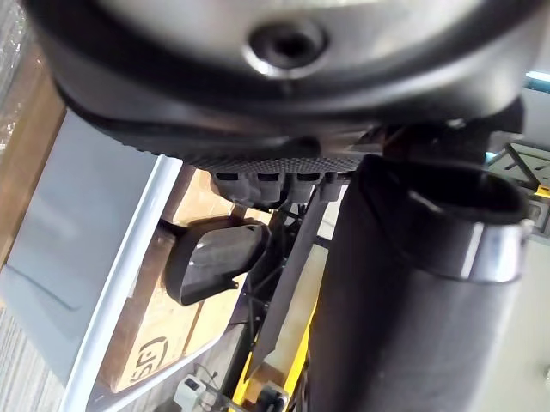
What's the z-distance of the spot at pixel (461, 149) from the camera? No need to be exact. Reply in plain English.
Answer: That's 47mm.
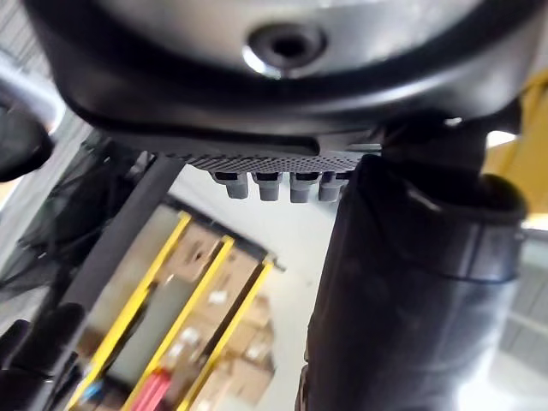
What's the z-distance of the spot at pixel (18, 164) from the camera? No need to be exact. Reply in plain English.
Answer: That's 381mm.
